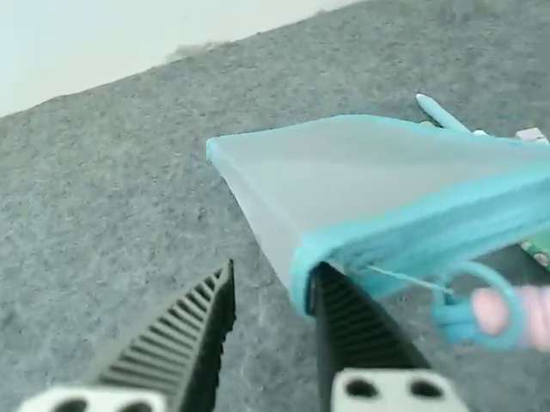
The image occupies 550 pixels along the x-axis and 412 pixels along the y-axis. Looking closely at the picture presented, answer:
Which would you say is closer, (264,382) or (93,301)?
(264,382)

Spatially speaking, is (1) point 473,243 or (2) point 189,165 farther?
(2) point 189,165

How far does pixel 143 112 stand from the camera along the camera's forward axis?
393 mm

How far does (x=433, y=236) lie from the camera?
129 mm

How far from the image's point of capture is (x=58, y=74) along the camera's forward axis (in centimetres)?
41.9

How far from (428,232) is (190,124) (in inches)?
11.38

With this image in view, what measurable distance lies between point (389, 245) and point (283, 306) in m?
0.136

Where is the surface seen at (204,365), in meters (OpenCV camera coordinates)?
(-0.016, 0.037, 0.090)

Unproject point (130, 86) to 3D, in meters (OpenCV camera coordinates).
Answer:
(-0.156, -0.132, 0.426)

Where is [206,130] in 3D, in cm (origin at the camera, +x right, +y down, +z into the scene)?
(-6.2, -7.1, 36.2)

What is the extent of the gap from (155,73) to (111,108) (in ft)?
0.215

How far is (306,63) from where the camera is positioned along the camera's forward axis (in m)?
0.402

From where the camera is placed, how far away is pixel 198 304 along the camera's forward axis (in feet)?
0.336

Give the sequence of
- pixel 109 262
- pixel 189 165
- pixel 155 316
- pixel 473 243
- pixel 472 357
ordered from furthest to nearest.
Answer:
pixel 189 165 > pixel 109 262 > pixel 472 357 > pixel 473 243 > pixel 155 316

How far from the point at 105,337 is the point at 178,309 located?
0.184 m

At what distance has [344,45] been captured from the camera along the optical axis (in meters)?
0.411

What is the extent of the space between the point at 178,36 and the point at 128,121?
0.117 m

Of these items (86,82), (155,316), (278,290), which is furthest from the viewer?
(86,82)

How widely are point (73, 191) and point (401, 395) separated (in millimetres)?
341

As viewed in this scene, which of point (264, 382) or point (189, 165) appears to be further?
point (189, 165)

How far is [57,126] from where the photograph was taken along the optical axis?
0.401 m

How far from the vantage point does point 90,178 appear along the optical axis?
34.6 cm

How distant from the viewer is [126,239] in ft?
0.979
